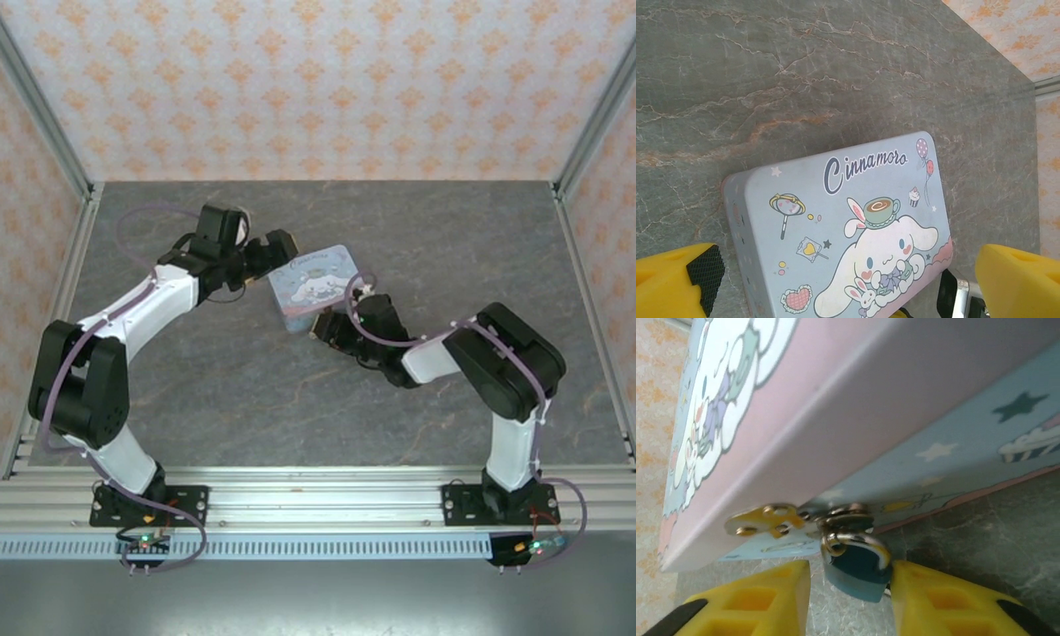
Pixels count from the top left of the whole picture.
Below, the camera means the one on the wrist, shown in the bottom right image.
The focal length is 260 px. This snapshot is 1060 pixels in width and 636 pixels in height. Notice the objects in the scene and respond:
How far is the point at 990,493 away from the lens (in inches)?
3.23

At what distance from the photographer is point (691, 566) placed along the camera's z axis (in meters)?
0.097

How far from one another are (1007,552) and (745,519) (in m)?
0.074

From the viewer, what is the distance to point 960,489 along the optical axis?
73mm

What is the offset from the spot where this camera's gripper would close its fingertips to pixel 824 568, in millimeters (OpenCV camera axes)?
(-10, 0, 4)

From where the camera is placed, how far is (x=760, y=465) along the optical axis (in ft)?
0.141

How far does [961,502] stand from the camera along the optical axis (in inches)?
3.43

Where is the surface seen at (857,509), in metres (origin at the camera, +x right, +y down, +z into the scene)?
(0.002, 0.010, 0.072)

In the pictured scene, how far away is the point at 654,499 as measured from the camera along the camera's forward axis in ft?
1.772

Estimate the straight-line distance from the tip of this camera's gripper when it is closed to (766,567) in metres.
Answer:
0.129

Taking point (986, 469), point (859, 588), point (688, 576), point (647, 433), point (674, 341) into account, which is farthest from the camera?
point (674, 341)

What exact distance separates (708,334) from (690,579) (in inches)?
17.41

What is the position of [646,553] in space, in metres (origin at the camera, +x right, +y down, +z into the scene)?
(-0.419, 0.163, 0.526)

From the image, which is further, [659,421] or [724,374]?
[659,421]

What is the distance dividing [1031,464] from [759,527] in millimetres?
72

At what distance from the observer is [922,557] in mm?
98

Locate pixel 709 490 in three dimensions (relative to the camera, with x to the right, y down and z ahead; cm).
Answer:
(-3.4, 0.4, 6.1)

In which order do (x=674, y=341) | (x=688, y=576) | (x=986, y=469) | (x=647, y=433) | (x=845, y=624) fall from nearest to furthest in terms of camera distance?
(x=986, y=469) → (x=845, y=624) → (x=688, y=576) → (x=647, y=433) → (x=674, y=341)

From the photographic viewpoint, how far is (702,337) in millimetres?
97

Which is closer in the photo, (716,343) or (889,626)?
(716,343)

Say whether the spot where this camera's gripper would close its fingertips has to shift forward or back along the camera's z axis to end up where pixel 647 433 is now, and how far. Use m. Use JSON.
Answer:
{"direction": "forward", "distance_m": 0.447}

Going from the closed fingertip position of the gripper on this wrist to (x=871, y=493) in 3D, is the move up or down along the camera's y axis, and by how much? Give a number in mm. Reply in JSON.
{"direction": "up", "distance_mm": 30}

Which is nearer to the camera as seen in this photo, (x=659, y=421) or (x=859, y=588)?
(x=859, y=588)

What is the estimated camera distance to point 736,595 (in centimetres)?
7.0

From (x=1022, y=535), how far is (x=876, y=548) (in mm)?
42

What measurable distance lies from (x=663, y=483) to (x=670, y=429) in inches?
4.75

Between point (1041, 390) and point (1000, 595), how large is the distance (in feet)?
0.175
